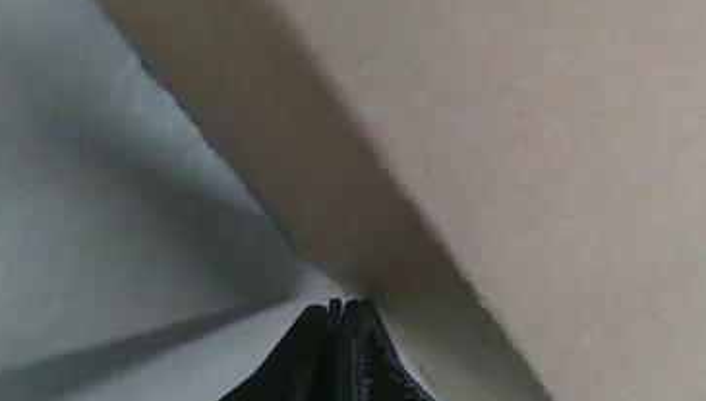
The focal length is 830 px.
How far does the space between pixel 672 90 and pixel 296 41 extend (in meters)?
0.062

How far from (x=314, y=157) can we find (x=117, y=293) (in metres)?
0.046

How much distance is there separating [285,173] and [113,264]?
3.3 cm

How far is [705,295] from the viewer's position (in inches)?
5.58

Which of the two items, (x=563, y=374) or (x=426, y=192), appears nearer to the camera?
(x=426, y=192)

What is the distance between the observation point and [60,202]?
4.98 inches

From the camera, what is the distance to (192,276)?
0.144 metres

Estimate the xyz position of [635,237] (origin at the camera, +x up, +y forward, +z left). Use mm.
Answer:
(-6, 127, -44)

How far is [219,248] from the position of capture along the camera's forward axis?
145mm

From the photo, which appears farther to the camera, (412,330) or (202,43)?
(412,330)

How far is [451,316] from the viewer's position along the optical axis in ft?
0.421

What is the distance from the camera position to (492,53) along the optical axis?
4.07 inches

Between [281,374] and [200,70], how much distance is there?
0.043 m

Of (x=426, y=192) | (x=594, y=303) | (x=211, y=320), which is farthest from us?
(x=211, y=320)

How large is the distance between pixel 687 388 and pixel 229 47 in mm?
102

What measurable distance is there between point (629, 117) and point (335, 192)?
0.044 meters

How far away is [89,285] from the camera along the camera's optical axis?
0.135m

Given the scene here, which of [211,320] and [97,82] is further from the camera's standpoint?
[211,320]

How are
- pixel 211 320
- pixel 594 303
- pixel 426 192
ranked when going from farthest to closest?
pixel 211 320 > pixel 594 303 > pixel 426 192

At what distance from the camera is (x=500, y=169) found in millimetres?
110

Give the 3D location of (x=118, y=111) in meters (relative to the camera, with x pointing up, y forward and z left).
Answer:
(0.013, 0.125, 0.035)

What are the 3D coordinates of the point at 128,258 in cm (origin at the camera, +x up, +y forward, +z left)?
(-0.9, 13.6, 3.6)

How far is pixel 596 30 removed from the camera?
0.111 meters
